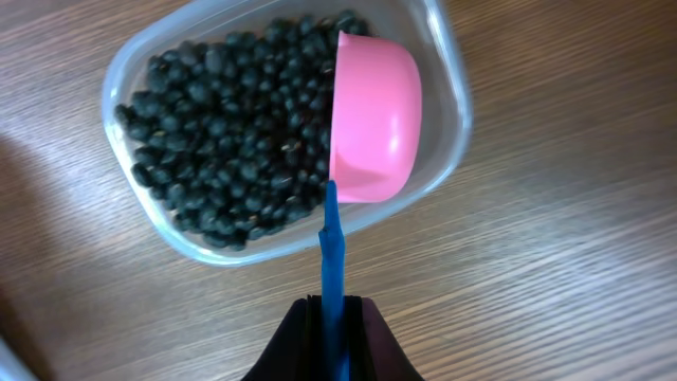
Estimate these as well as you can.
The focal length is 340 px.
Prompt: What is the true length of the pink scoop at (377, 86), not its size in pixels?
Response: Looks like 6.4 centimetres.

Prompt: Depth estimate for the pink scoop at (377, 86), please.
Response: Close to 12.7 centimetres.

